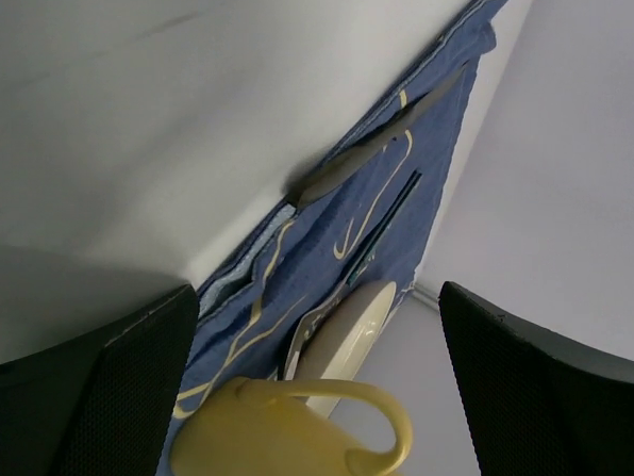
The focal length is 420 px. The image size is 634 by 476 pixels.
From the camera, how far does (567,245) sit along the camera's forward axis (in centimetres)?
61.4

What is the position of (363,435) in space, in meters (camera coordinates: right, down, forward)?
(0.096, 0.407, 0.852)

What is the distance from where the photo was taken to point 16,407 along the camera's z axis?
62 mm

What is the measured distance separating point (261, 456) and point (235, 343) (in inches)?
2.16

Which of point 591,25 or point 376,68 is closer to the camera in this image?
point 376,68

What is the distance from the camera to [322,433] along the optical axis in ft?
0.666

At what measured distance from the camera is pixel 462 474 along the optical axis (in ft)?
2.671

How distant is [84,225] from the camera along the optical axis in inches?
3.77

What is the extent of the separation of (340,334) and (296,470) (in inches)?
5.35

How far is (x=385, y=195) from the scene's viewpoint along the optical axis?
0.977 feet

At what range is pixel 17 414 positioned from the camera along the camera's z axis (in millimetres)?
62

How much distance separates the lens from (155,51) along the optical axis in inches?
3.46

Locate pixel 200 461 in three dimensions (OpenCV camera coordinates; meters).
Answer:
(-0.055, 0.106, 0.195)

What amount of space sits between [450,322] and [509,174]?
520 millimetres

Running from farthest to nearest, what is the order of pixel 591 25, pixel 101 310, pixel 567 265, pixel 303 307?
pixel 567 265
pixel 591 25
pixel 303 307
pixel 101 310

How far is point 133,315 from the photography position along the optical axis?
4.36 inches

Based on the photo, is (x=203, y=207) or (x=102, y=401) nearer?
(x=102, y=401)

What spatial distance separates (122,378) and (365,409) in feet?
2.834

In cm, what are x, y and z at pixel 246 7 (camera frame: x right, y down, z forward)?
(-1.8, -5.7, 10.3)

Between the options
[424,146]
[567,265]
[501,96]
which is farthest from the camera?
[567,265]

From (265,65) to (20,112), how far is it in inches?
2.64

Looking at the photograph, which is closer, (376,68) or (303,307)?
(376,68)

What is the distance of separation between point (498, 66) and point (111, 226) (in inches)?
17.35
